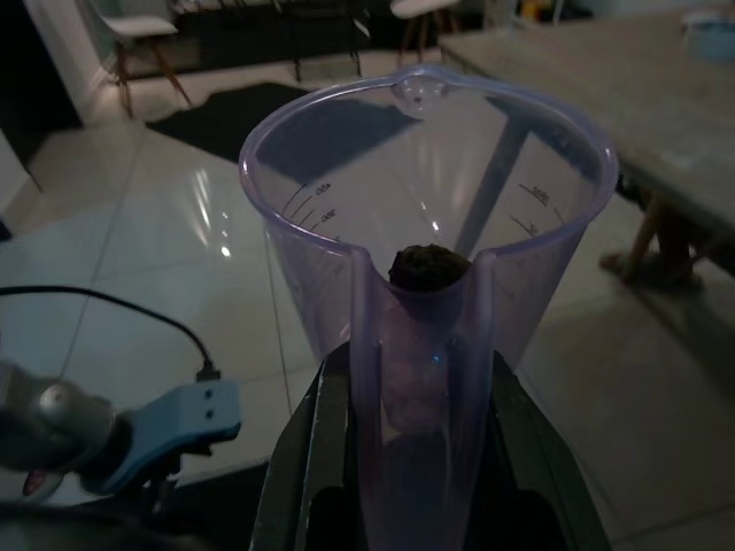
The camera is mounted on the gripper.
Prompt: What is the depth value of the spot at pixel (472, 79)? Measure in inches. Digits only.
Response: 5.4

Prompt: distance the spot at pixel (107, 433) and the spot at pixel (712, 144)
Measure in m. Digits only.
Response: 0.664

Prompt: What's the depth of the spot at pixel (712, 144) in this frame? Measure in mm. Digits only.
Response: 526

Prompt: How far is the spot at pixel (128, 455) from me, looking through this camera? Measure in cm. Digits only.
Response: 34.8

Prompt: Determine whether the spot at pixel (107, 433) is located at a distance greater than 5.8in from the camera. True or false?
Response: True

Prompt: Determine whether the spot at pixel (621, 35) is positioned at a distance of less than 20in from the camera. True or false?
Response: False

